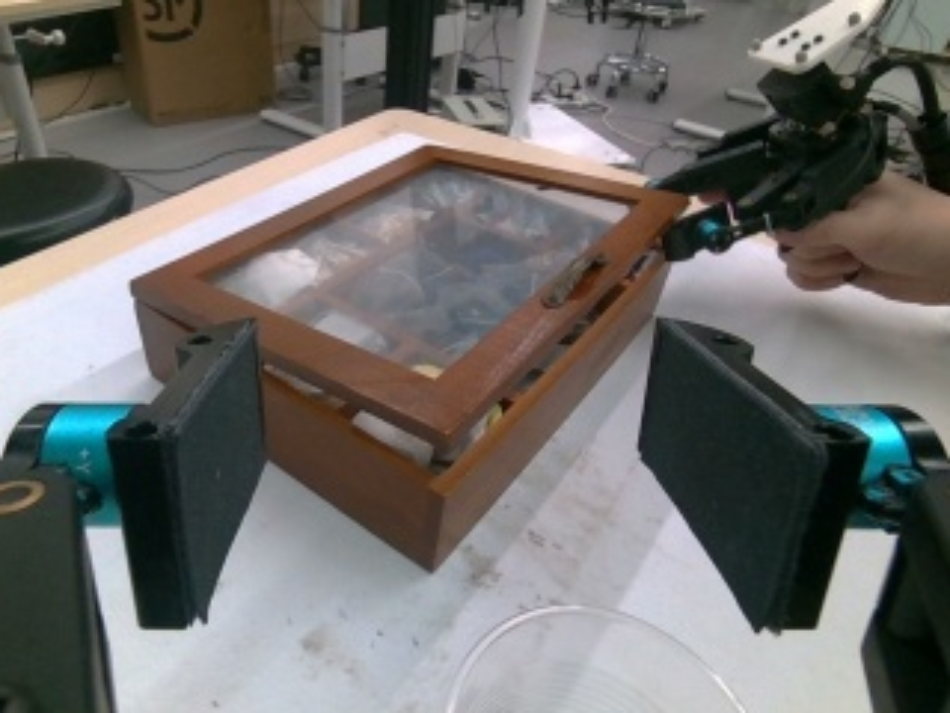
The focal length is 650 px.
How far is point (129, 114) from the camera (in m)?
2.49
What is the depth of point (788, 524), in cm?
7.3
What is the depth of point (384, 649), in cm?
24.4
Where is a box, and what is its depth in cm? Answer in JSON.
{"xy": [200, 63], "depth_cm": 238.1}
